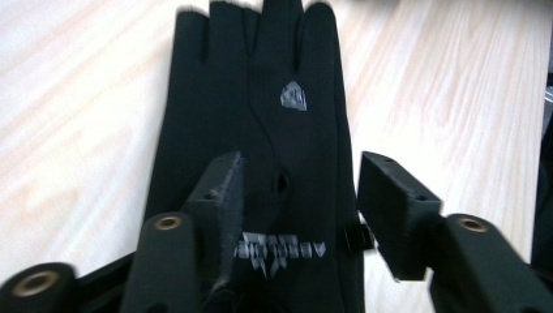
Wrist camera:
Query: How far is point [488, 121] from me, looking through this camera, in centimetres? Digits only.
Result: 20.2
Query: Need to know how much deeper point [176, 91] is than point [337, 241]. [centimetres] Digits only.
Result: 2.7
Query: Could you check if point [219, 123] is closer to the camera than 30 cm? (yes/no)
Result: Yes.
